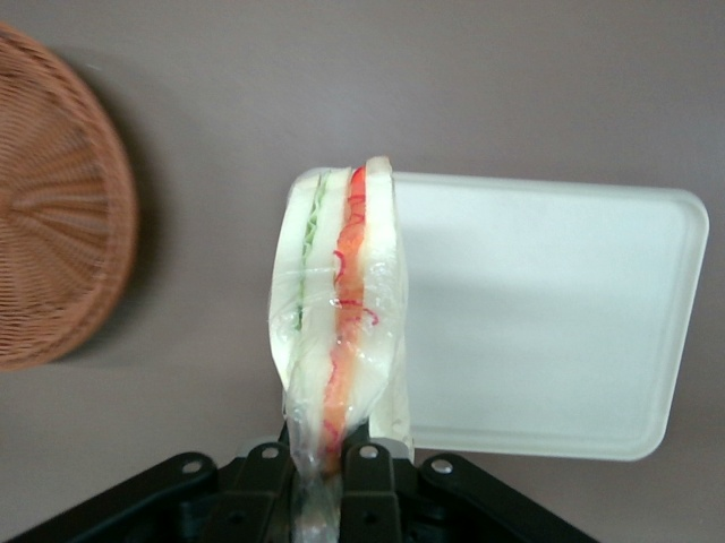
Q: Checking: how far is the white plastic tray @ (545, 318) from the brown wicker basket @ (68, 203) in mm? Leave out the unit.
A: 451
